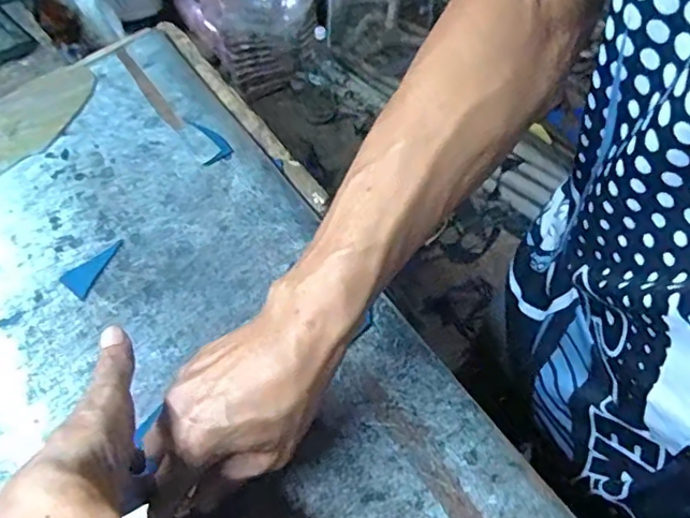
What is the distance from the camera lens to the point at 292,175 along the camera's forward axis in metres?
0.54

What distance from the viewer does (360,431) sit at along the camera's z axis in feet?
1.34

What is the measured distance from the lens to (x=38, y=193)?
553 mm

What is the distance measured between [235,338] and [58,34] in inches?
42.09

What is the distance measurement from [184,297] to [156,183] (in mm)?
123

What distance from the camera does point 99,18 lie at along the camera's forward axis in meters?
1.12

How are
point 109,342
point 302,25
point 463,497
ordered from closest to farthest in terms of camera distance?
point 109,342, point 463,497, point 302,25

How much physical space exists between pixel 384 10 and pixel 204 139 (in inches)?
59.58

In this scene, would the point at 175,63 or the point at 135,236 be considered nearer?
the point at 135,236

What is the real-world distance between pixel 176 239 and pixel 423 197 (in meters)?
0.26

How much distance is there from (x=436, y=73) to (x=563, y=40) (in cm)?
7.3

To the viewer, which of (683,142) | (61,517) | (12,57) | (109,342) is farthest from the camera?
(12,57)

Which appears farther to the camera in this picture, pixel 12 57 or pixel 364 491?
pixel 12 57

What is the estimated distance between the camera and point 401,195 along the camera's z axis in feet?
1.07

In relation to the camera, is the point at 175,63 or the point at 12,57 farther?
the point at 12,57

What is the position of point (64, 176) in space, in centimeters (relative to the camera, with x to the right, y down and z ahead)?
(-25.6, -7.6, 56.0)

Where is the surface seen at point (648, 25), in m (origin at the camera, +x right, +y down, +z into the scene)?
(0.135, -0.104, 0.266)

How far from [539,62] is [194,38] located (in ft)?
6.58

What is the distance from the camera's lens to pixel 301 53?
191.1 centimetres

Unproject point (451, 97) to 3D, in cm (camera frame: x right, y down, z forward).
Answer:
(5.7, -8.7, 32.3)

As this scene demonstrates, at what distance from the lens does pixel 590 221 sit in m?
0.35

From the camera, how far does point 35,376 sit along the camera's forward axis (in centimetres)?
45.5

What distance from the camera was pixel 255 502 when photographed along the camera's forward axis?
15.26 inches
